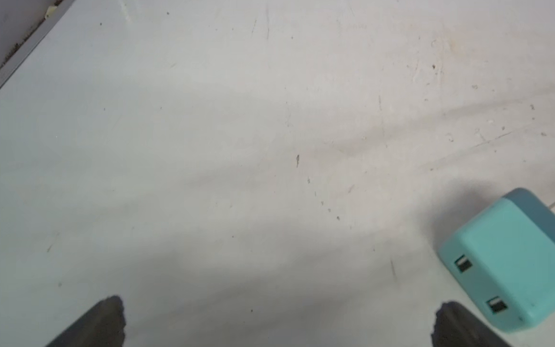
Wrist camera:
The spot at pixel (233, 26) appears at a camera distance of 0.251 metres.
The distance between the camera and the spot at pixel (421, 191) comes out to 0.177 metres.
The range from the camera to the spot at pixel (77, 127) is 0.200 metres.
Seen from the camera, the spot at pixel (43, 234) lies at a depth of 0.166 metres.
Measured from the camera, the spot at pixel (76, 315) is 0.148 metres away.
